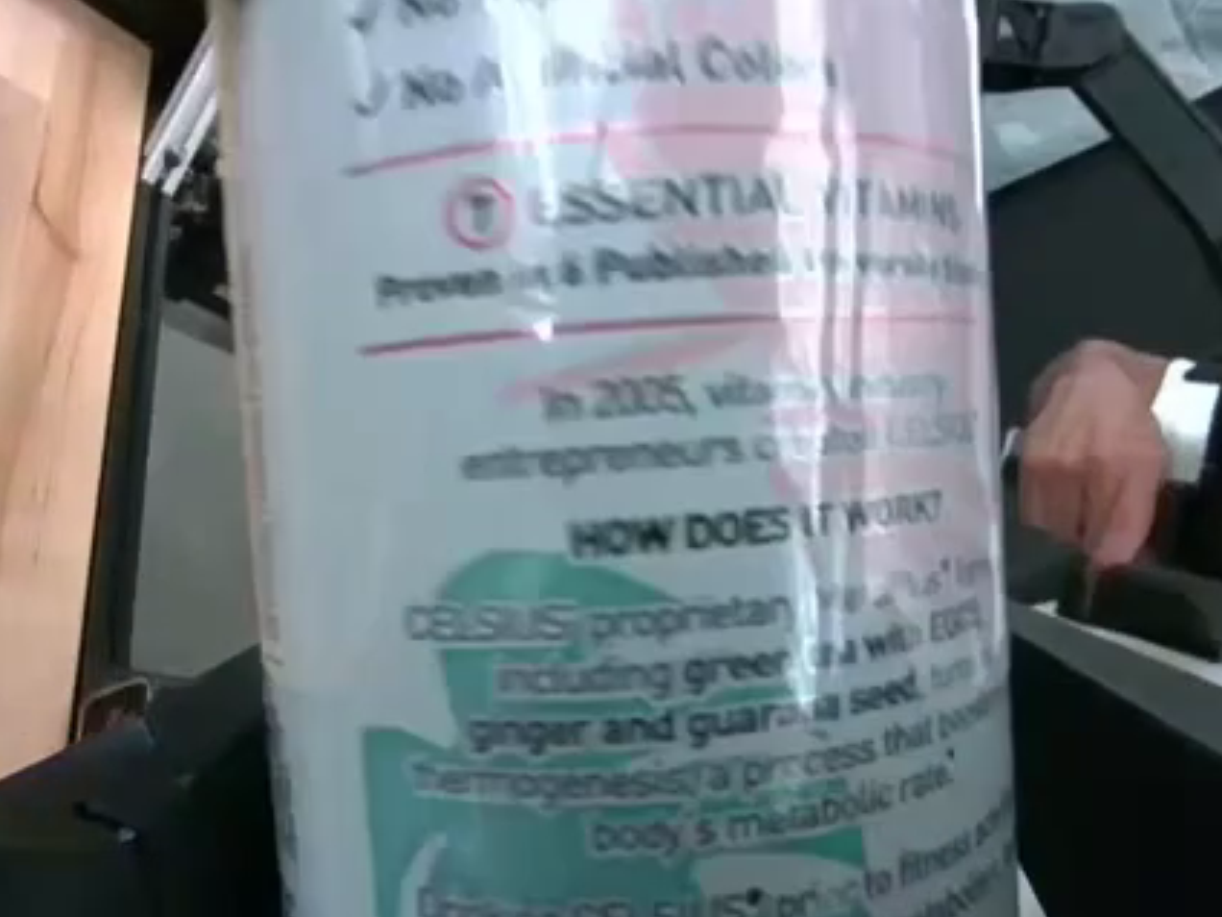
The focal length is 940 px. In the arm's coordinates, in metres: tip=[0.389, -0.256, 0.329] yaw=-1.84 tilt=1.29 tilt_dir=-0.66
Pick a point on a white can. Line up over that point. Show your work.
White can: pixel (615, 494)
Going straight down, the gripper lands: left of the image
Error right in the image ~ -0.044 m (as if seen from straight overhead; perspective puts the point's pixel right of the landing spot)
Error up in the image ~ -0.021 m
Image right, in the arm's axes = (cos(yaw), sin(yaw)) = (cos(-1.84), sin(-1.84)) = (-0.266, -0.964)
Image up, in the arm's axes = (-sin(yaw), cos(yaw)) = (0.964, -0.266)
Move = error right * image right + error up * image up = -0.044 * (-0.266, -0.964) + (-0.021) * (0.964, -0.266) = (-0.009, 0.048) m
Target = tip + move = (0.389, -0.256) + (-0.009, 0.048) = (0.380, -0.208) m
Distance to move = sqrt((-0.009)**2 + 0.048**2) = 0.049 m
Lined up to begin with (within 0.02 m)? 0.049 >= 0.02, so no
